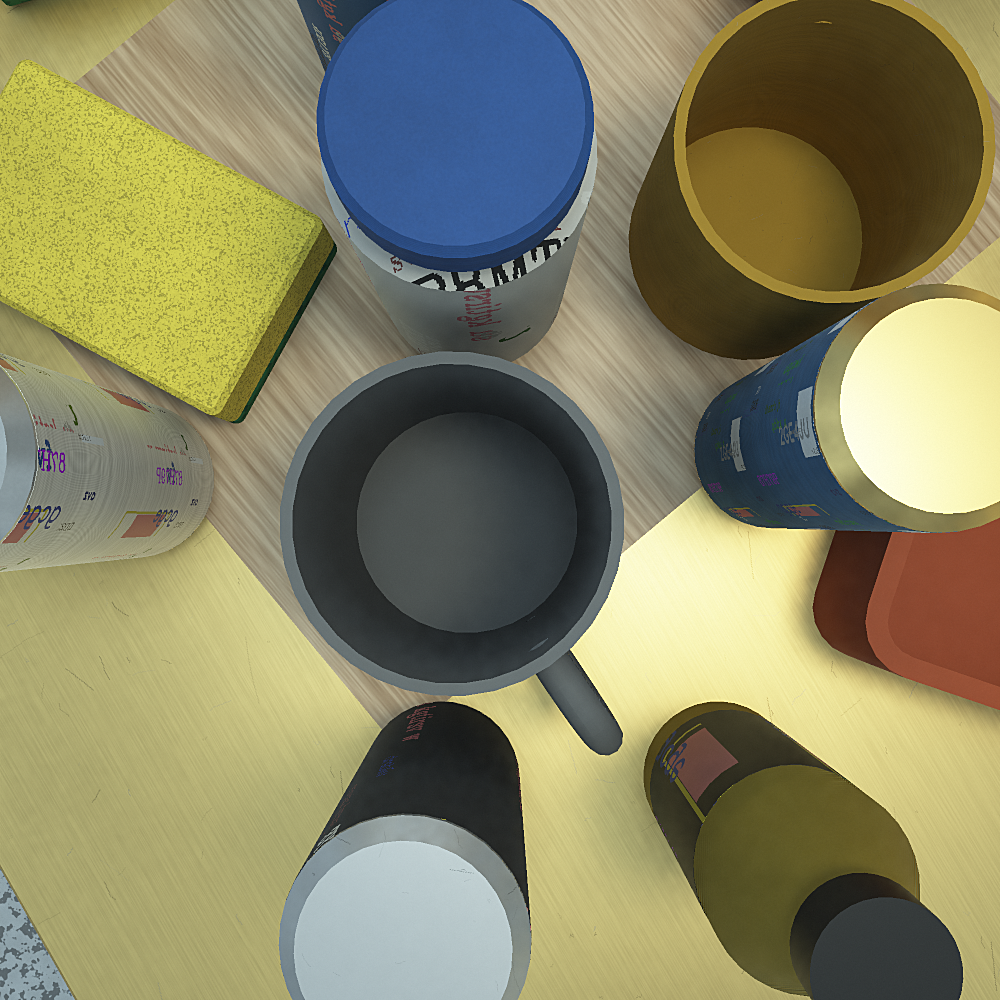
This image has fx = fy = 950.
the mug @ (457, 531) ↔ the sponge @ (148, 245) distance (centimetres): 13.6
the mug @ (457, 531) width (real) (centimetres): 8.0
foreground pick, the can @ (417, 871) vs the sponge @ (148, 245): can
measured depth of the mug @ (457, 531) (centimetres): 32.7
